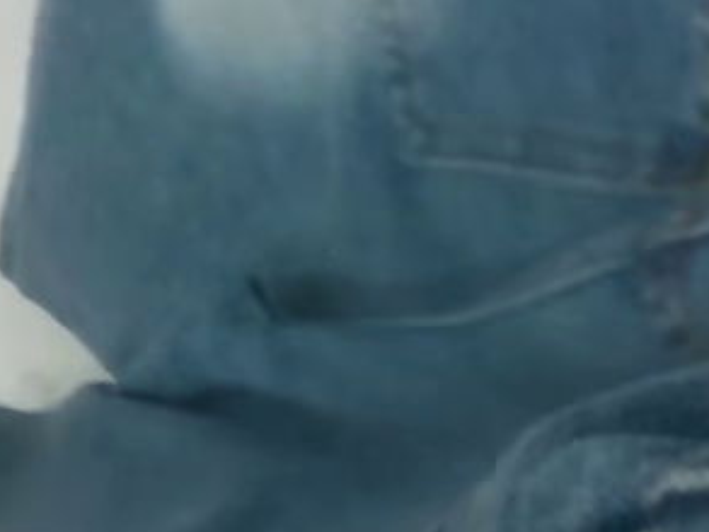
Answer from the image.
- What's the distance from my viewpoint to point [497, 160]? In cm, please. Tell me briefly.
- The camera is 35.9 cm from point [497, 160].
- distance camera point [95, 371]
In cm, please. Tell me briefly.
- Point [95, 371] sits about 53.5 cm away.
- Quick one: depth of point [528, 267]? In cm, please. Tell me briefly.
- Approximately 34.5 cm.
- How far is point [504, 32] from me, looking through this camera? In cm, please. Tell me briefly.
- The depth is 35.9 cm.
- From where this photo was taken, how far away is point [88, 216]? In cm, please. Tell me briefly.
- Roughly 52.7 cm.
